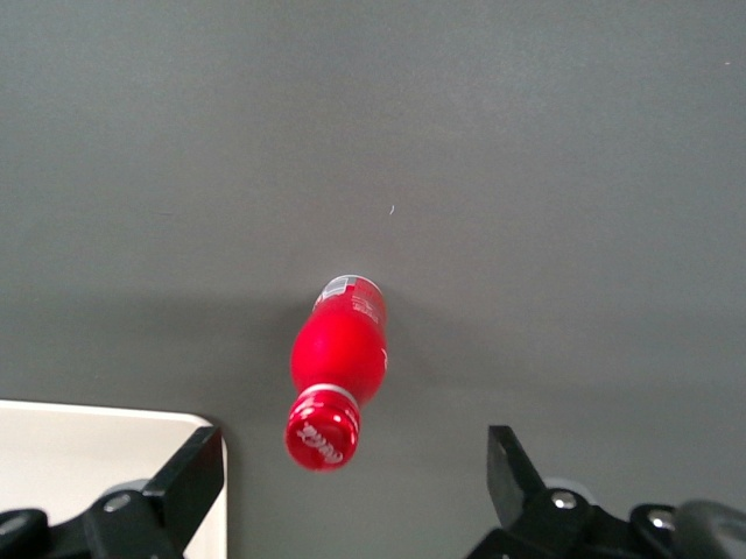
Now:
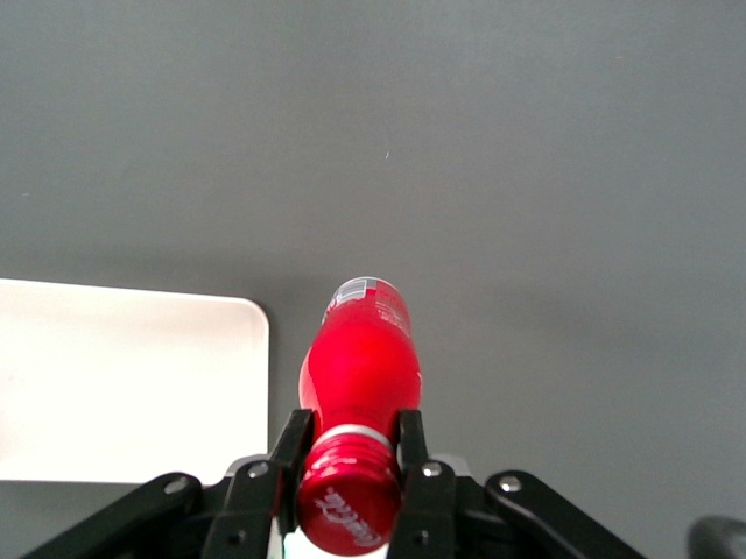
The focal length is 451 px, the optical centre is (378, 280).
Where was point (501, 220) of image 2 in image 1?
[557, 295]
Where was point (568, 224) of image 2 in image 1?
[655, 297]
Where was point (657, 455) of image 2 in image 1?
out of view
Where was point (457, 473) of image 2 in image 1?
on the gripper
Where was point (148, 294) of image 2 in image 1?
[57, 408]
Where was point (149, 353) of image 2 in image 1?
[59, 491]
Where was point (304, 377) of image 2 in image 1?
moved
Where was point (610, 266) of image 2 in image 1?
[719, 356]
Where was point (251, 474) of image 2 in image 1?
on the gripper
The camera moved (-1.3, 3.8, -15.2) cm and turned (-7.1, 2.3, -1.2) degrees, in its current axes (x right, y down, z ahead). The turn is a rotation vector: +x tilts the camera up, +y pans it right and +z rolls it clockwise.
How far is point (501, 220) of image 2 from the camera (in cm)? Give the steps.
Same point in image 1: (557, 295)
Lens distortion: small
Without the rotation = (557, 295) rotated by (7.1, -2.3, 1.2) degrees = (537, 243)
Shift in x = 537 - 501 = 36 px
Pixels from centre = 537 - 378 = 159 px
Depth = (focal length × move right - pixels from centre × move ahead) / shift = (451 × (-1.3) - 159 × (-15.2)) / 36 = (-586.3 - (-2416.8)) / 36 = 1830.5 / 36 = 50.8 cm
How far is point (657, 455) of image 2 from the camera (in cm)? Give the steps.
Same point in image 1: out of view, so can't triangulate
Depth ≈ 62.1 cm
